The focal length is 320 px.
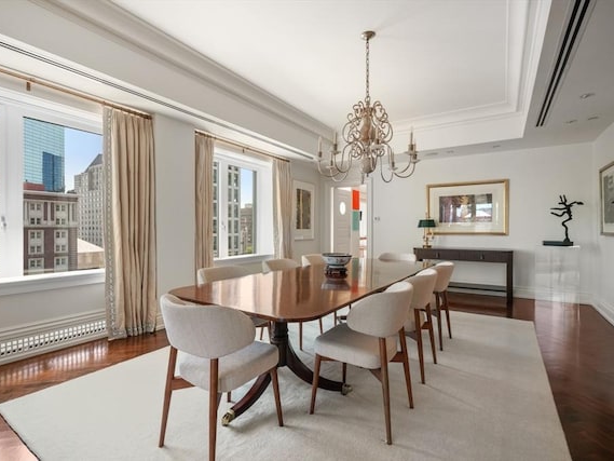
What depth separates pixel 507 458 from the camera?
1.59m

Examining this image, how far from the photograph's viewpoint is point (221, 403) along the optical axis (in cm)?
209

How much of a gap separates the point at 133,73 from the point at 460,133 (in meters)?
4.43

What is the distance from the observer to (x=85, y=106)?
3175mm

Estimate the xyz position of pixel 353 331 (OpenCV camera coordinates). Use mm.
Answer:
(303, 666, 2127)

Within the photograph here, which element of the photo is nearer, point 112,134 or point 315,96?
point 112,134

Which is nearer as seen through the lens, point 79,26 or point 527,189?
point 79,26

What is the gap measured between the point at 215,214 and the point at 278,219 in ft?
3.85

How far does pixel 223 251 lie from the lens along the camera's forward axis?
509cm

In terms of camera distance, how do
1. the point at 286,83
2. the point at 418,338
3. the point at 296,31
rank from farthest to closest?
1. the point at 286,83
2. the point at 296,31
3. the point at 418,338

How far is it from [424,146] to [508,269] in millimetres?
2261

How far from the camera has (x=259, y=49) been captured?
311cm

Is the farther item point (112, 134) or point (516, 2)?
point (112, 134)

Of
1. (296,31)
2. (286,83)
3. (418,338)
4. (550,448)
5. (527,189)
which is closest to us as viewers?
(550,448)

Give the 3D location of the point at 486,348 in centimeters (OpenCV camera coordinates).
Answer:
(167, 110, 304)

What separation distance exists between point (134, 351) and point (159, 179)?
5.96ft

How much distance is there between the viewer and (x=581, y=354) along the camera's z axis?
292cm

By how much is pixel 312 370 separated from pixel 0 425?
1.90 m

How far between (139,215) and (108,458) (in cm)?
240

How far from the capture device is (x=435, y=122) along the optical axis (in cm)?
510

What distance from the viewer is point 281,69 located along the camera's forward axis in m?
3.54

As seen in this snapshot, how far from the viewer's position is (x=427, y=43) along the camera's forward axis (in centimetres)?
302

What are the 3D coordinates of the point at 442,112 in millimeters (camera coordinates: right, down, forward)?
(2031, -1760, 4865)
